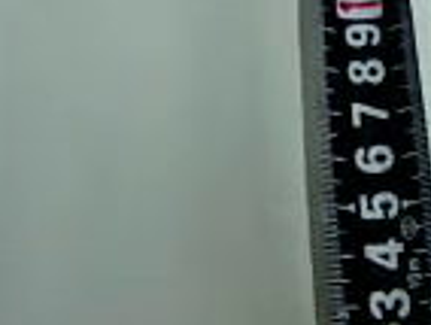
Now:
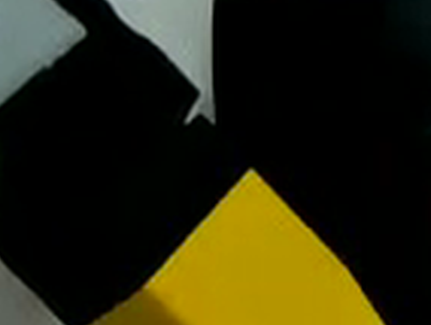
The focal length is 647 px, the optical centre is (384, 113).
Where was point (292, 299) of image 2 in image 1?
out of view
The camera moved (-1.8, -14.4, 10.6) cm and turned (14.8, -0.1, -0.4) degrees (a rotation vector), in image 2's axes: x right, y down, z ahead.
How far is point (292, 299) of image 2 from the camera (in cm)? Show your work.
In image 1: out of view, so can't triangulate
Depth by eye ≈ 7.1 cm
